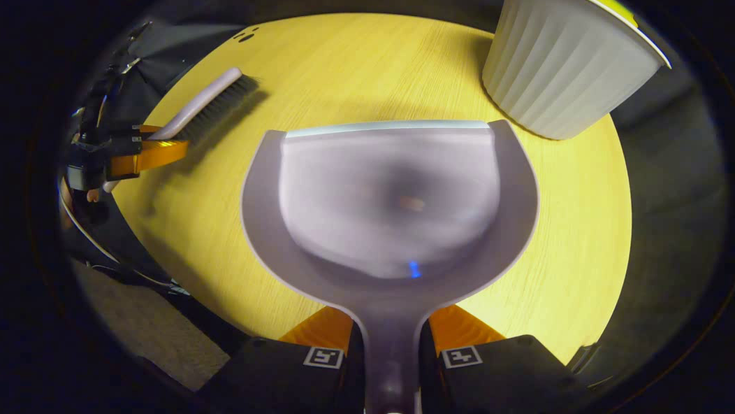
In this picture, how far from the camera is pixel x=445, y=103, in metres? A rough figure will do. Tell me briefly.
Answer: 0.23 m from the camera.
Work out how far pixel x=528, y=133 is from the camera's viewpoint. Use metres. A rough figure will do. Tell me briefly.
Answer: 0.21 m, roughly.
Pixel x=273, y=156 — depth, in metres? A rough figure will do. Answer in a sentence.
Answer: I'd estimate 0.17 m.
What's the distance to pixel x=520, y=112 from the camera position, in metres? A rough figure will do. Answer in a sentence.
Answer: It's 0.19 m away.
